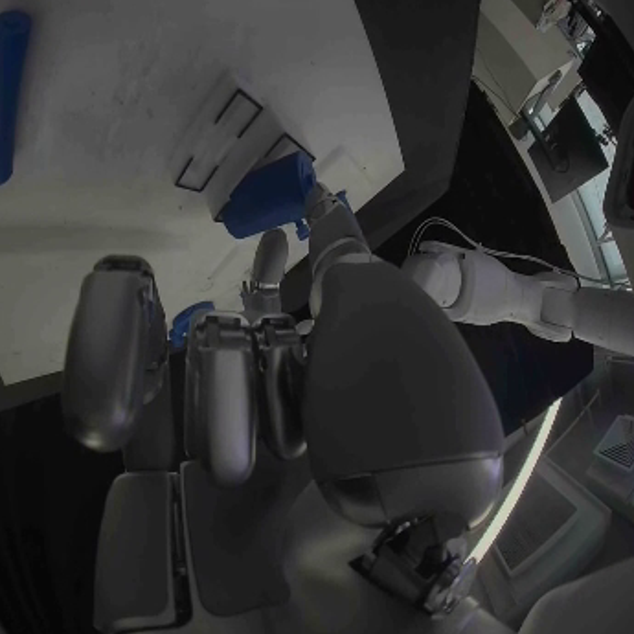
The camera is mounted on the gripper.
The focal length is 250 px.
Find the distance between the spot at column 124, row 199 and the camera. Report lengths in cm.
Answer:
10.7 centimeters.
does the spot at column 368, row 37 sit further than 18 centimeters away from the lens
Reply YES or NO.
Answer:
NO
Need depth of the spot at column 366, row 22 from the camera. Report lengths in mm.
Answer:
I'd say 99 millimeters.
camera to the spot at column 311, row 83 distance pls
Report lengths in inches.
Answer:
Its depth is about 4.7 inches.
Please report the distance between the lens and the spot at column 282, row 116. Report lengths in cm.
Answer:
Estimated at 12.9 centimeters.
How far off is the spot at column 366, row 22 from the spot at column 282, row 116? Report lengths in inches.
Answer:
About 2.7 inches, straight-line.
